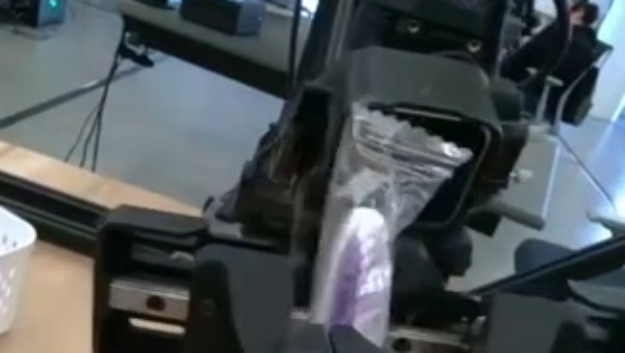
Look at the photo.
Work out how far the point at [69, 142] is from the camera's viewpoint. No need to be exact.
Estimated at 281 cm.
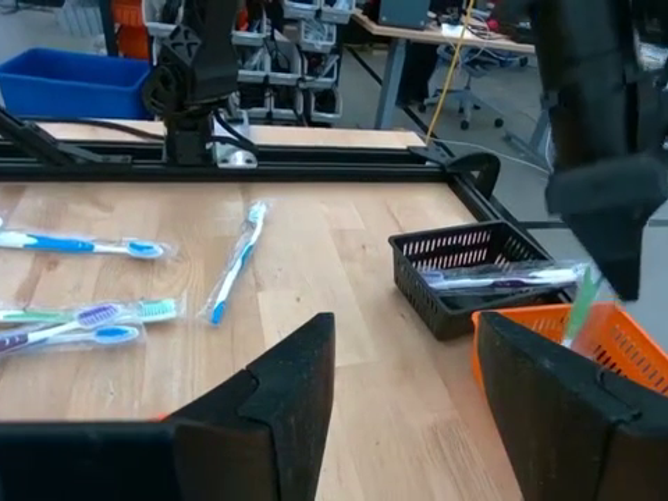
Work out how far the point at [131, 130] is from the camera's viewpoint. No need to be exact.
Estimated at 65 cm.
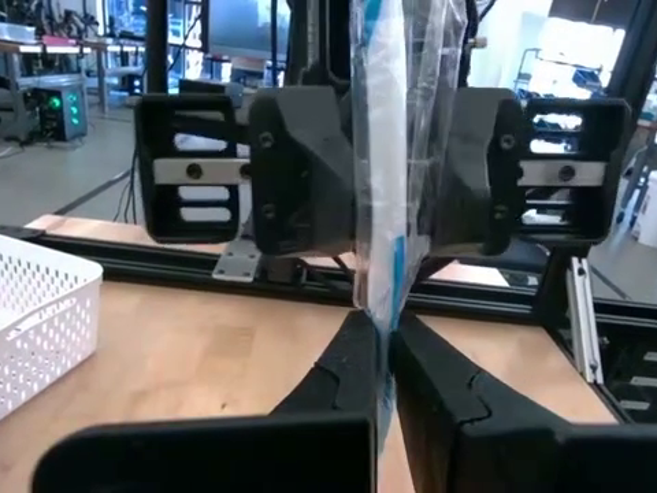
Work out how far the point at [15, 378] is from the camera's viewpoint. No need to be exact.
Estimated at 34 cm.
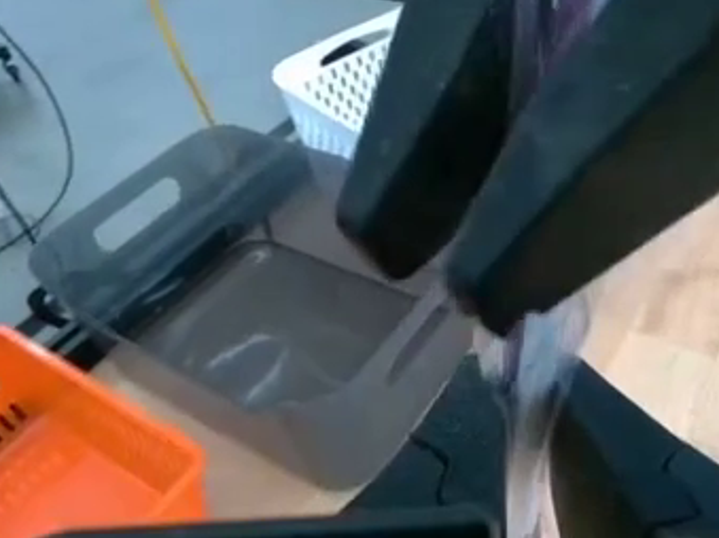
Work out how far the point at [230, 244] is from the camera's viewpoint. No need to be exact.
Estimated at 45 cm.
